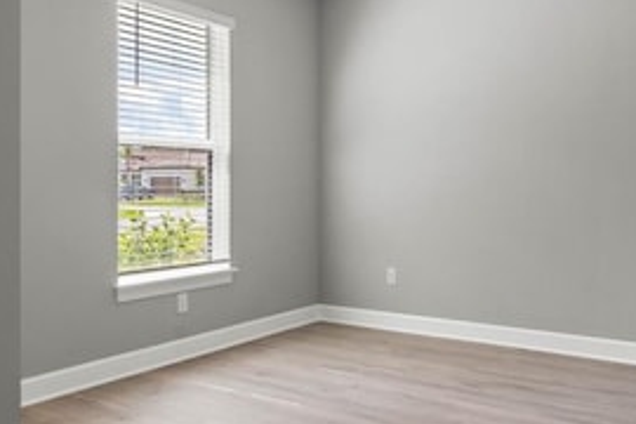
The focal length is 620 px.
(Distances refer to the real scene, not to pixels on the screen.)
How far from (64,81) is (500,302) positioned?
10.1ft

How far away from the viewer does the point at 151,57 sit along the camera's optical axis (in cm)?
406

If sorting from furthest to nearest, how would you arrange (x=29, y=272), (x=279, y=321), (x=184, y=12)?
1. (x=279, y=321)
2. (x=184, y=12)
3. (x=29, y=272)

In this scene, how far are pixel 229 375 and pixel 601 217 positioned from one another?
2527 mm

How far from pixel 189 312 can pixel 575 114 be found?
9.45 ft

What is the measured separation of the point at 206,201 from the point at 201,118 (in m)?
0.58

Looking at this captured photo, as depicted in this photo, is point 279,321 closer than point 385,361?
No

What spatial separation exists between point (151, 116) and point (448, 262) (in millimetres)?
2292

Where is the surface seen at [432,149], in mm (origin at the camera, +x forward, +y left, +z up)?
(4608, -895, 481)

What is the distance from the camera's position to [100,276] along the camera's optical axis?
12.4 feet

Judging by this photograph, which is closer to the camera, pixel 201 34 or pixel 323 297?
pixel 201 34

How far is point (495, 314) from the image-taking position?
431 centimetres

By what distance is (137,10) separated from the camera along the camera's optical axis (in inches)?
156

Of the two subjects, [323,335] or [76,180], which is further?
[323,335]

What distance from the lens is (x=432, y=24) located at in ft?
15.0

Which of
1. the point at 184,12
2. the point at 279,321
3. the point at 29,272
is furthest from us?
the point at 279,321

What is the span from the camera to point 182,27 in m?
4.25

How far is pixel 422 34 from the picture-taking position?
15.2 ft

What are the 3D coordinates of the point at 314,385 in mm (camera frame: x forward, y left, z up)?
(3557, -8, -971)

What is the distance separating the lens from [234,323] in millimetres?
4572

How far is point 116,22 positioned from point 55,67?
0.48m

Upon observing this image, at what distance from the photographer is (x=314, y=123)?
17.1ft

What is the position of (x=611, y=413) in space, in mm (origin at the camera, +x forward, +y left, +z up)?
(2913, -1462, -995)
